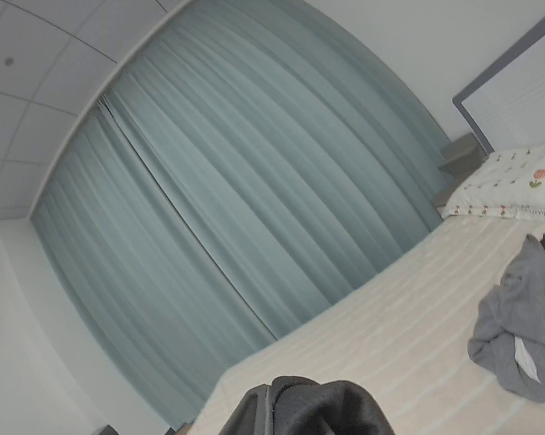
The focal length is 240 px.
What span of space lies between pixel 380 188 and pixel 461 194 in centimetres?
50.3

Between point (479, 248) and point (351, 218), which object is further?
point (351, 218)

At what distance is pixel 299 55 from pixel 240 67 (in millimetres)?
406

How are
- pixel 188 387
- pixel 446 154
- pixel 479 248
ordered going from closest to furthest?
pixel 479 248 < pixel 446 154 < pixel 188 387

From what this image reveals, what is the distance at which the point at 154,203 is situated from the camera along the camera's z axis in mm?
1632

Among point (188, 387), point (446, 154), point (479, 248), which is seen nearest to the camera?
point (479, 248)

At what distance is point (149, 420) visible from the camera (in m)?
1.569

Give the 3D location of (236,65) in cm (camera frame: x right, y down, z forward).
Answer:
(-24.6, -108.3, 155.3)

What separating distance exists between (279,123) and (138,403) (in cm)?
271.5

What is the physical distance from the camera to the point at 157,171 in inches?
64.35

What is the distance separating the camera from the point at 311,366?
2.289 ft

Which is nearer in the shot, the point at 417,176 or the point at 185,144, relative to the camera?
the point at 417,176

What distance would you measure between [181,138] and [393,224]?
150.6cm

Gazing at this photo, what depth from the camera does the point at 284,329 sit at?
143.1 centimetres

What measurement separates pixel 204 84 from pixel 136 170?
0.799 m

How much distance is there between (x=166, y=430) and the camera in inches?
63.09

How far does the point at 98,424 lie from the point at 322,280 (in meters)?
2.349

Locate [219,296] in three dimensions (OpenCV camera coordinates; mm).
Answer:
(-366, 531, 1519)

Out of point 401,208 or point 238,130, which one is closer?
point 401,208

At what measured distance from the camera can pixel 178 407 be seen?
63.70 inches

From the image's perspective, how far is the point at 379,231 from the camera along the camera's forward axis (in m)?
1.346

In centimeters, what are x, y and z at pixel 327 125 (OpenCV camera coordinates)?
(33.2, -57.4, 142.8)

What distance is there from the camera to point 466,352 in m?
0.331
